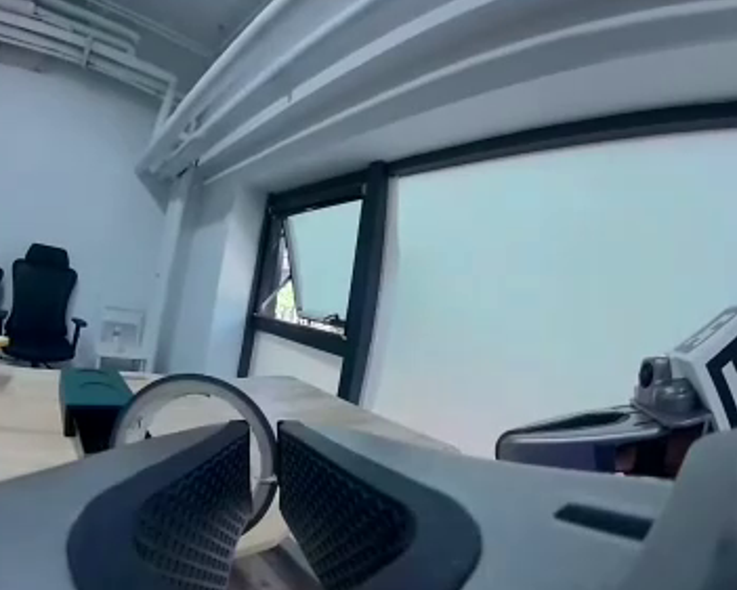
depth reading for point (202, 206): 2.3 m.
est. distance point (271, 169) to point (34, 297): 2.1 m.
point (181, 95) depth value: 2.2 m.
